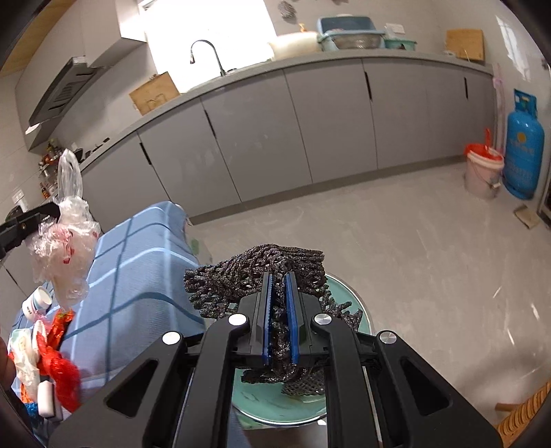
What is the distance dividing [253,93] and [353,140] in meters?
0.571

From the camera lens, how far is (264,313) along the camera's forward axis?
0.084 metres

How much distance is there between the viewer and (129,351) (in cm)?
15.2

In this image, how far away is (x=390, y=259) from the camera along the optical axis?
2.415ft

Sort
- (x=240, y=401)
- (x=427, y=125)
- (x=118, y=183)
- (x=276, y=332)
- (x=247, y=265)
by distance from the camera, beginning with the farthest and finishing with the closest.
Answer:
(x=118, y=183) → (x=427, y=125) → (x=240, y=401) → (x=247, y=265) → (x=276, y=332)

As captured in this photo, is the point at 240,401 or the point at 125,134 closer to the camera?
the point at 240,401

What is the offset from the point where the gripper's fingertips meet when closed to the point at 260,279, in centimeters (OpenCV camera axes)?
(-1.1, -0.4, 0.2)

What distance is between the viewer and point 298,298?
0.314 ft

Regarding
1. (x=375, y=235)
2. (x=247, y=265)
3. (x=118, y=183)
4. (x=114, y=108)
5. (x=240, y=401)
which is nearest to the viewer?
(x=247, y=265)

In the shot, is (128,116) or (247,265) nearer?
(247,265)

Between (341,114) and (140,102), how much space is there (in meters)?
1.378

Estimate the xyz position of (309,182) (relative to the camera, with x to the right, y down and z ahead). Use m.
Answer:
(0.190, -0.249, 1.179)

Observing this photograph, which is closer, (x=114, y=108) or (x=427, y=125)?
(x=427, y=125)

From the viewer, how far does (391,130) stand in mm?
976

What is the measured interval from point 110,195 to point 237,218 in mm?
949

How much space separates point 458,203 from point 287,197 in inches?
39.28

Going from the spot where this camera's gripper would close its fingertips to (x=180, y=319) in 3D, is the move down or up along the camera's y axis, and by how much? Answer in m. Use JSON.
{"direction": "down", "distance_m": 0.078}

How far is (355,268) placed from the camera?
0.763m

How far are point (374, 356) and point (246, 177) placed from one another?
1.147 m

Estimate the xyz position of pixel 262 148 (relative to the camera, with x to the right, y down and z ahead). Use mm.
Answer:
(-68, -403, 1048)

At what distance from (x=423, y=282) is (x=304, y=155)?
0.831 metres

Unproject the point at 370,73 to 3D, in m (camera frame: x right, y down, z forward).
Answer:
(0.476, -0.774, 0.789)

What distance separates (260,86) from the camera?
0.851 metres

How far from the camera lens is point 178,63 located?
3.748 ft

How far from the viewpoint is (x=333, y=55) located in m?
0.740

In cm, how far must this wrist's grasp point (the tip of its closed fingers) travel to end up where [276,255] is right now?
2.5

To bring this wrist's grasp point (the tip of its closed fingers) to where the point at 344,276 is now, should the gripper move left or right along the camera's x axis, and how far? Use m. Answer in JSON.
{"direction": "right", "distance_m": 0.251}
